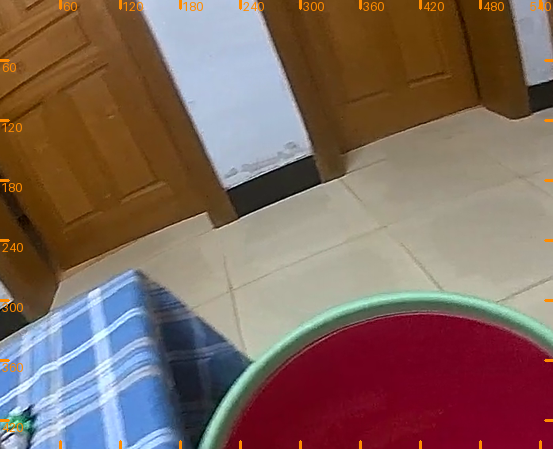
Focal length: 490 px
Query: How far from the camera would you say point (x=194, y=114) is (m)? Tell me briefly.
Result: Point (x=194, y=114) sits about 1.71 meters away.
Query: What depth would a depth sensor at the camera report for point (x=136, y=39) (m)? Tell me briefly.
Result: I'd estimate 1.56 meters.
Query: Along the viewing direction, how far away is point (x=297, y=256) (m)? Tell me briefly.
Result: Somewhere near 1.49 meters.
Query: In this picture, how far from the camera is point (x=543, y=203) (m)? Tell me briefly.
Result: It's 1.31 meters away.
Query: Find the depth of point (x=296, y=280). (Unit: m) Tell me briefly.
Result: That's 1.38 meters.
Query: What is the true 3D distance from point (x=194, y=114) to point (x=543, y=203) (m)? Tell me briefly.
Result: Looks like 1.19 meters.
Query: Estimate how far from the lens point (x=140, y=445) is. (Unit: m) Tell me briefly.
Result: It's roughly 0.25 meters from the lens.
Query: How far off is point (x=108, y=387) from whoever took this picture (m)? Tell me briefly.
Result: About 0.31 meters.
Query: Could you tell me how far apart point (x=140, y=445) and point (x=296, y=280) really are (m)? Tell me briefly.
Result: Best guess: 1.14 meters.
